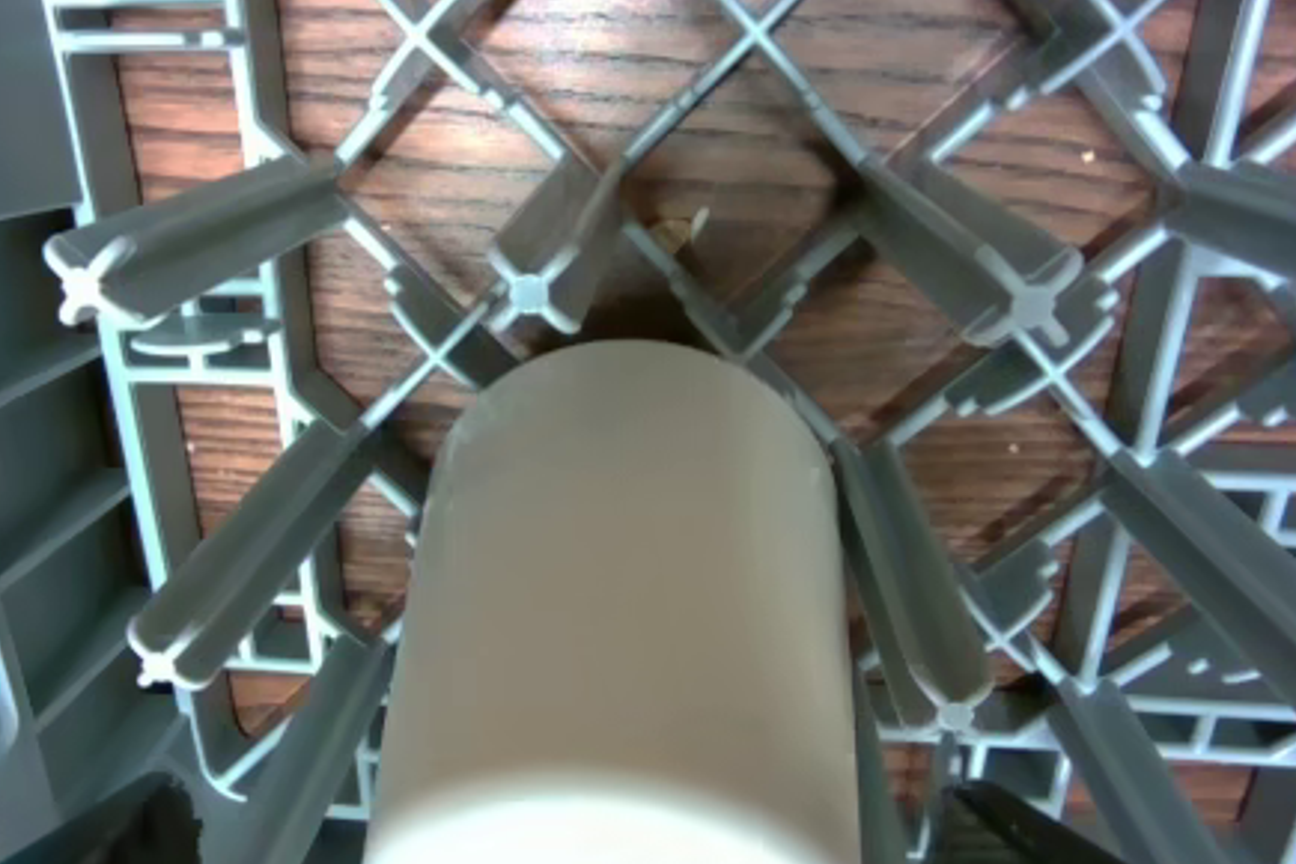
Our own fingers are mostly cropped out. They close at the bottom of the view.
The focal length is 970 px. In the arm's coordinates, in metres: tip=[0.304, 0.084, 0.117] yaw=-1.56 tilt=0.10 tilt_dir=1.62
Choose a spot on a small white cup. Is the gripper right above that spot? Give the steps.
Small white cup: at (618, 686)
Going straight down, the gripper lands at: (567, 786)
Error right in the picture ≈ 0.004 m
Error up in the picture ≈ 0.005 m
Picture right, in the arm's axes = (cos(yaw), sin(yaw)) = (cos(-1.56), sin(-1.56)) = (0.011, -1.000)
Picture up, in the arm's axes = (-sin(yaw), cos(yaw)) = (1.000, 0.011)
Move = error right × picture right + error up × picture up = 0.004 × (0.011, -1.000) + 0.005 × (1.000, 0.011) = (0.005, -0.004) m
Goal = tip + move = (0.304, 0.084) + (0.005, -0.004) = (0.309, 0.080) m
Distance to move = √(0.005² + (-0.004)²) = 0.006 m
Lined up (within 0.02 m)? 0.006 < 0.02, so yes
